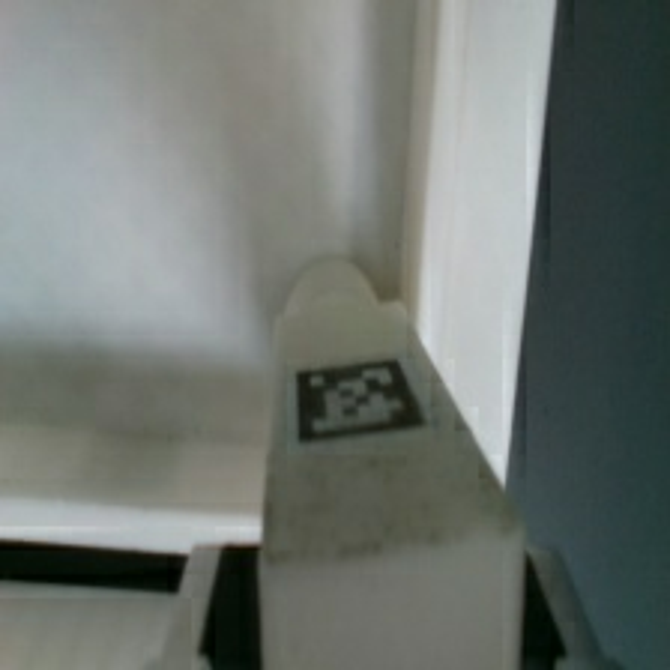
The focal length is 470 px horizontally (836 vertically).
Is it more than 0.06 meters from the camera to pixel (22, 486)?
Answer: yes
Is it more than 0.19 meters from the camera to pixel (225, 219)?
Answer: no
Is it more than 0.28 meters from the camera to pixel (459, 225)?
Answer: no
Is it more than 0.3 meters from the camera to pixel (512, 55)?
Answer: no
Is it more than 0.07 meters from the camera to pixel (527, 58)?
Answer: yes
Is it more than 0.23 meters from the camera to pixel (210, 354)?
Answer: no
